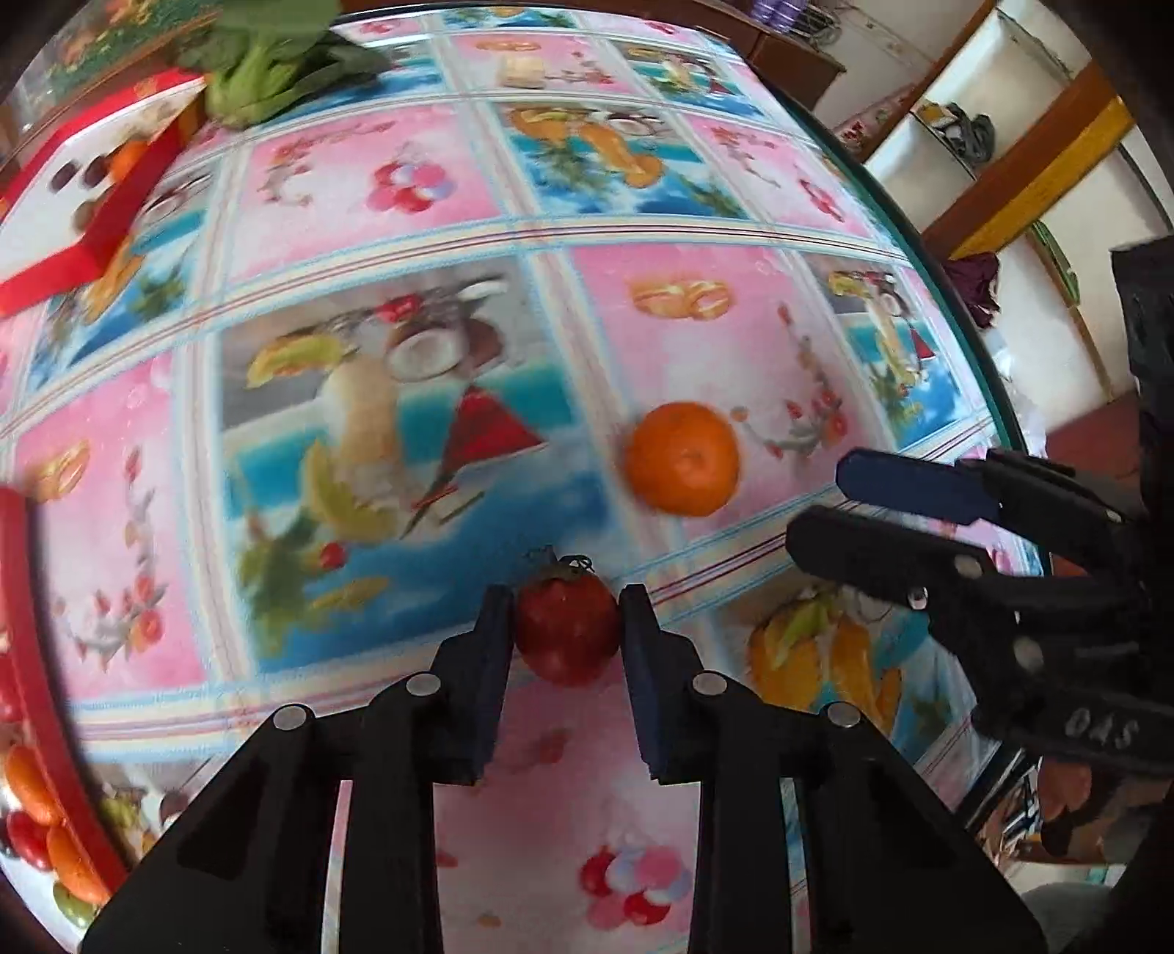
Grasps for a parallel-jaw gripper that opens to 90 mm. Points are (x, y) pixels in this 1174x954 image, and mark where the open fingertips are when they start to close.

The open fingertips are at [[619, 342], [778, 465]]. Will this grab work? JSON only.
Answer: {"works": false, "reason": "misses"}

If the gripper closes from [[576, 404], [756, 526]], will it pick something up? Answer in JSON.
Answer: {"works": true}

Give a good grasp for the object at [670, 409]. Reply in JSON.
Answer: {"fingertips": [[616, 401], [717, 546]]}

